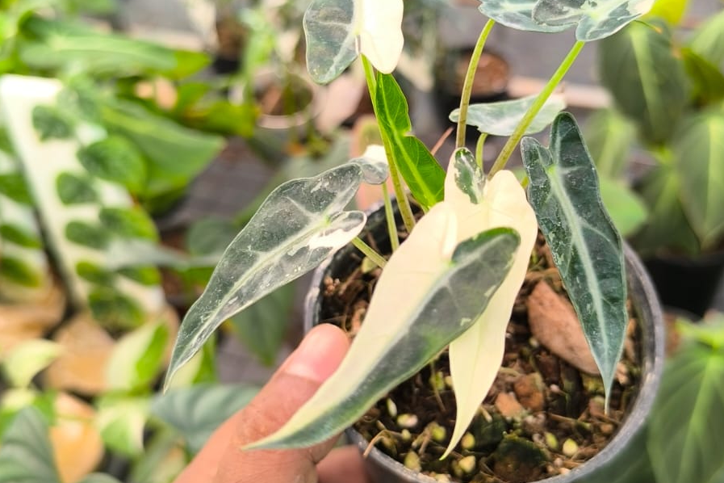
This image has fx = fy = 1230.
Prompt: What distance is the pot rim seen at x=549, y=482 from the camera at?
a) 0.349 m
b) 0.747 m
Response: a)

